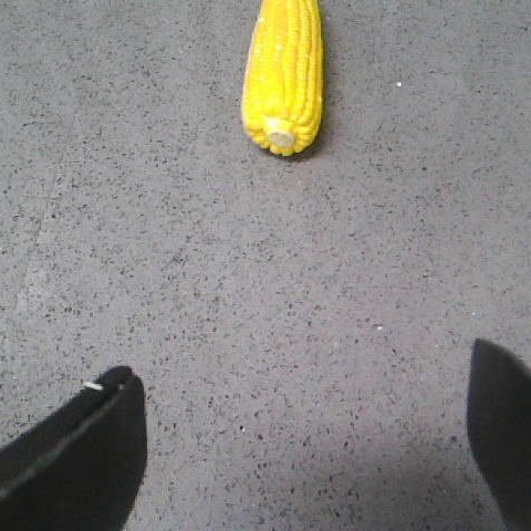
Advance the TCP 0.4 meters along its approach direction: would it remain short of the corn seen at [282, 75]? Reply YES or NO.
NO.
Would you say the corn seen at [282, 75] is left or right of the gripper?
Left, that's it.
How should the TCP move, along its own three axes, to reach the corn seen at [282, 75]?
Move 0.015 meters to the left, 0.055 meters up and 0.257 meters forward.
